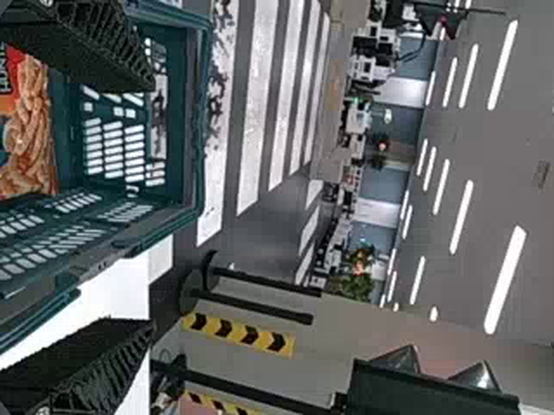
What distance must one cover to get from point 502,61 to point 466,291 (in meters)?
3.439

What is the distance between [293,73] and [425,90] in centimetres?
938.6

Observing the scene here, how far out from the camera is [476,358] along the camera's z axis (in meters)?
2.539

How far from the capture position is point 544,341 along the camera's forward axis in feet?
9.564

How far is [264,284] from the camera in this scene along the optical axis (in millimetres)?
2886

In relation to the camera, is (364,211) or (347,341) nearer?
(347,341)

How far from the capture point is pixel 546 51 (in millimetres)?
3944

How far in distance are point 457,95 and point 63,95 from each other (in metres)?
9.290

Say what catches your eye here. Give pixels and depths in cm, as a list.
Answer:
- orange-red bag [26,144]: 32.5 cm

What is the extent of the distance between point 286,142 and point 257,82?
1.474 meters

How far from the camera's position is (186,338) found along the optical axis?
270.3cm

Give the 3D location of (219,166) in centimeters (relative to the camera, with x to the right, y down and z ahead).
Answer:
(-41.7, -29.8, 276.7)

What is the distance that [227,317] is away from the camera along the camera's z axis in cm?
273.1

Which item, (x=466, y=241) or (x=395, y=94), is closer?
(x=466, y=241)

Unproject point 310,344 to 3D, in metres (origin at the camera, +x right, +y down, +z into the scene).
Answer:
(0.233, 0.939, 2.550)

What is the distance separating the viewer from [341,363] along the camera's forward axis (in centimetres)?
244.4

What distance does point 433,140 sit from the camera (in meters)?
10.351

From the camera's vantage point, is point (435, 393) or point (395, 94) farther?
point (395, 94)
